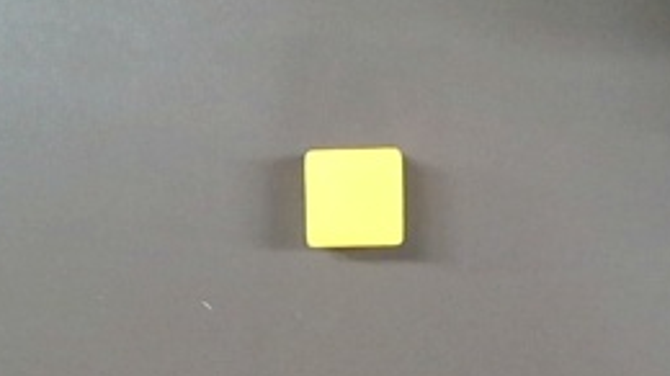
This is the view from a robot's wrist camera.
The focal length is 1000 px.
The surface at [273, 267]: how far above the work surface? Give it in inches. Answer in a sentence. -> Measured up from the work surface, the surface at [273, 267] is at 0.0 inches.
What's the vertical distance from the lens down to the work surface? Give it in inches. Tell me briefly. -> The lens's height over the work surface is 22.2 inches.
